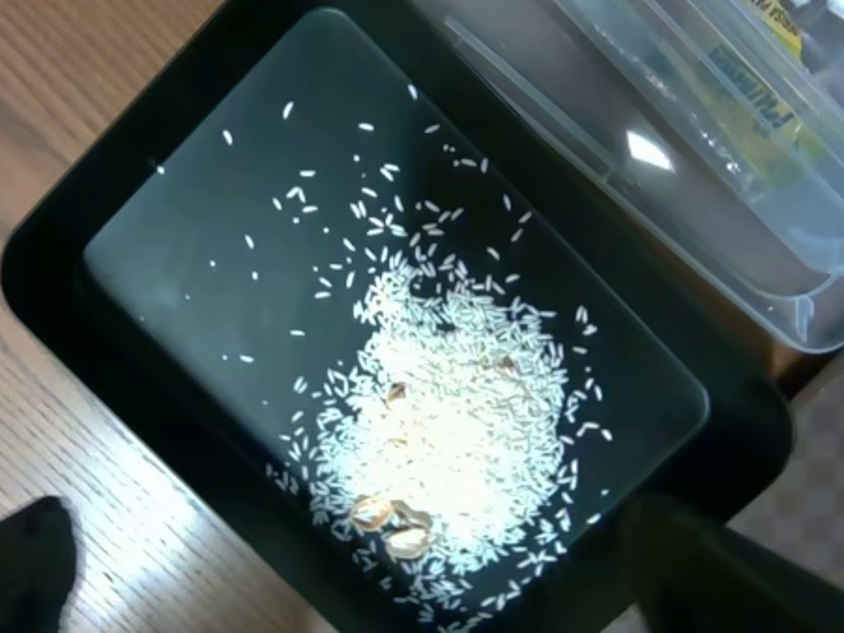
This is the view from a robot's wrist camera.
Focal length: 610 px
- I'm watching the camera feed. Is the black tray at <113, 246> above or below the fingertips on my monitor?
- In the photo, the black tray at <113, 246> is above the fingertips.
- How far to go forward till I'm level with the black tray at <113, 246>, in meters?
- I'd say 0.18 meters.
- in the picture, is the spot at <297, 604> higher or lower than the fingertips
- In the picture, the spot at <297, 604> appears lower than the fingertips.
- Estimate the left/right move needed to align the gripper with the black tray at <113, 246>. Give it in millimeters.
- For the black tray at <113, 246>: 102 millimeters to the left.
